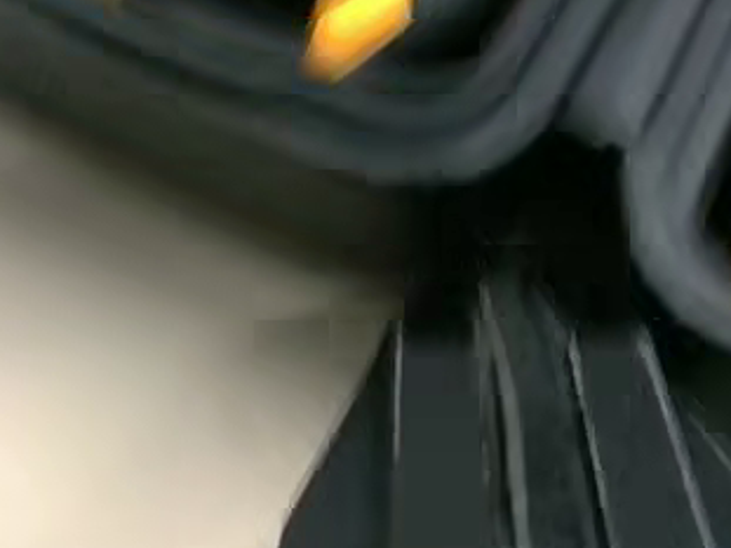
Question: Report the depth value at pixel column 280, row 128.
[A] 0.150 m
[B] 0.090 m
Answer: [B] 0.090 m

Question: Pixel column 638, row 161 and pixel column 113, row 389: which is further from the camera?
[A] pixel column 638, row 161
[B] pixel column 113, row 389
Answer: [B] pixel column 113, row 389

Question: Order pixel column 17, row 123 and pixel column 525, row 401 by distance to the camera: which is closest?
[A] pixel column 17, row 123
[B] pixel column 525, row 401
Answer: [B] pixel column 525, row 401

Question: Can you tell how far pixel column 222, row 337 is from the camera?
[A] 0.165 m
[B] 0.103 m
[C] 0.064 m
Answer: [B] 0.103 m

Question: What distance separates pixel column 121, row 351 from the camera?
[A] 0.062 m
[B] 0.037 m
[C] 0.104 m
Answer: [C] 0.104 m

